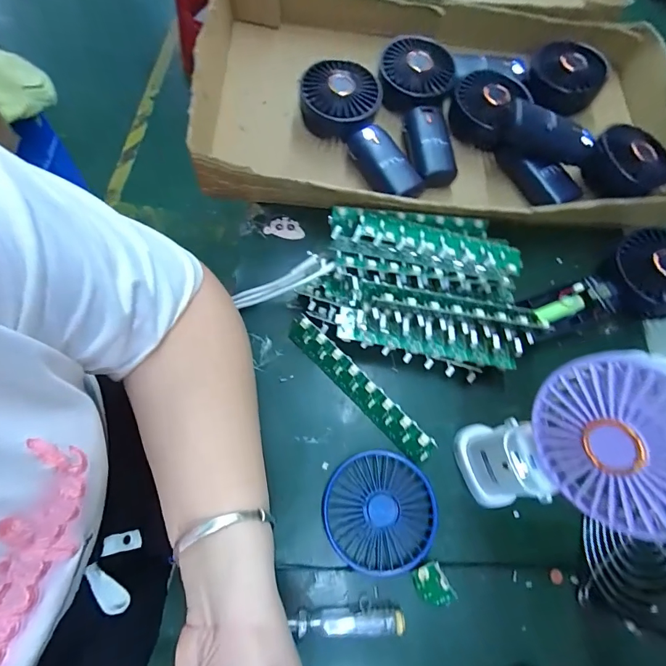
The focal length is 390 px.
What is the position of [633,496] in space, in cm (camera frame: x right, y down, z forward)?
(14.5, 7.9, 18.9)

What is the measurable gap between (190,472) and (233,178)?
10.35 inches

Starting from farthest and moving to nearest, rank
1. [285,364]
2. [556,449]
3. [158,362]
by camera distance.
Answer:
[285,364]
[158,362]
[556,449]

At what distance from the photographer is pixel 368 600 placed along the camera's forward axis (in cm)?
28.6

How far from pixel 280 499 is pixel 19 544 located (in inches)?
6.82

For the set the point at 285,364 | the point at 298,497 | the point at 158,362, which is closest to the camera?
the point at 158,362

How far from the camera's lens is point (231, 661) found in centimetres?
19.5

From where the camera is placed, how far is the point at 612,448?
195 mm

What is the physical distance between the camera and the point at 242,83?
469mm

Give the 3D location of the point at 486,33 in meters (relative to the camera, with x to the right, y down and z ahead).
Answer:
(0.193, -0.376, 0.492)

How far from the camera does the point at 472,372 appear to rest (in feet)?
1.131

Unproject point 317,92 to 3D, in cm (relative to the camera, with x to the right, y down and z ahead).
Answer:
(-1.7, -25.4, 41.3)

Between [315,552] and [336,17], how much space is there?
0.579 metres

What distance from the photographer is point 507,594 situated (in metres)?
0.299

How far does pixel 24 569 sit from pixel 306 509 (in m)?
0.179

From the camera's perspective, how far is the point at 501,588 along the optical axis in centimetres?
30.2

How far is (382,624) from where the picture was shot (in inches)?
10.90

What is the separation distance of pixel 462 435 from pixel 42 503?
288 millimetres

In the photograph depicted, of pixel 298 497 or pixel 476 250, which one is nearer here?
pixel 298 497

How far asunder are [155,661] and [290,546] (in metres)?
0.111

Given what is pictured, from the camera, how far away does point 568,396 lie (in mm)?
213

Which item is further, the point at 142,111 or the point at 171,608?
the point at 142,111
